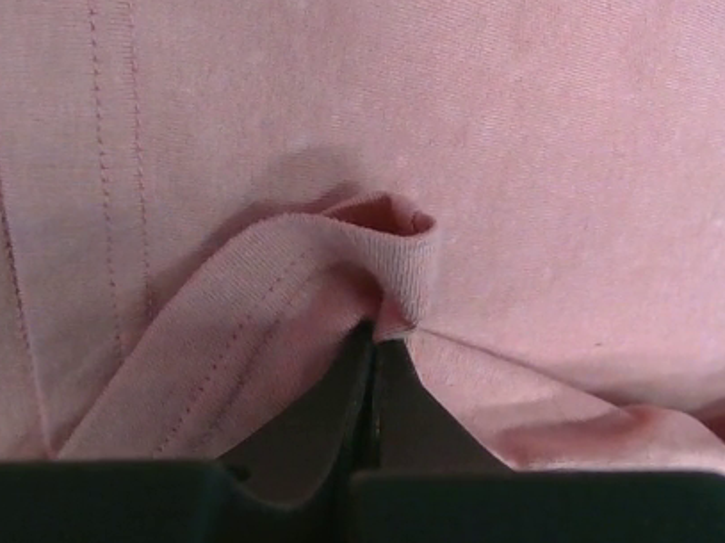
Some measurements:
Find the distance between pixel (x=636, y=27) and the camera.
145 millimetres
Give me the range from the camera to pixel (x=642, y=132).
159 millimetres
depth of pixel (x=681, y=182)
172 millimetres
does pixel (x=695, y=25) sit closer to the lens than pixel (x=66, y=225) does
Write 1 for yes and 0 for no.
0
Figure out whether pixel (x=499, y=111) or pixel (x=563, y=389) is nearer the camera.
pixel (x=499, y=111)
